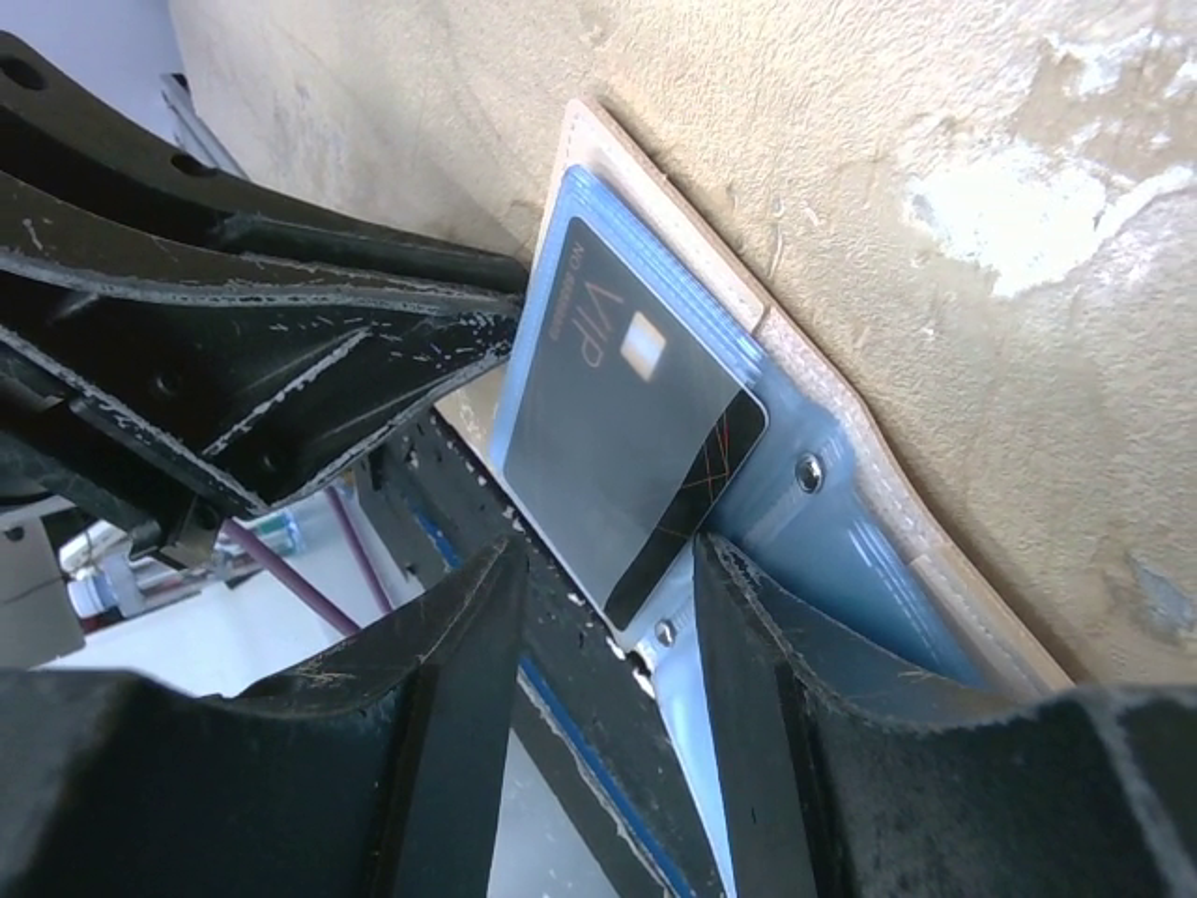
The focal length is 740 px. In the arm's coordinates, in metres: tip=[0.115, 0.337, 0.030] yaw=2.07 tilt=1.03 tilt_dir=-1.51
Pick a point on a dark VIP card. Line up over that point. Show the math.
Dark VIP card: at (638, 429)
Spot straight below the gripper: (648, 532)
Gap right in the image ≈ -0.003 m
Gap up in the image ≈ 0.024 m
Image right, in the arm's axes = (cos(yaw), sin(yaw)) = (cos(2.07), sin(2.07)) = (-0.479, 0.878)
Image up, in the arm's axes = (-sin(yaw), cos(yaw)) = (-0.878, -0.479)
Move = gap right × image right + gap up × image up = -0.003 × (-0.479, 0.878) + 0.024 × (-0.878, -0.479) = (-0.020, -0.014) m
New position = tip + move = (0.115, 0.337) + (-0.020, -0.014) = (0.095, 0.323) m
Length of the move = √((-0.020)² + (-0.014)²) = 0.024 m
Lined up before moving (within 0.02 m)? 0.024 ≥ 0.02, so no
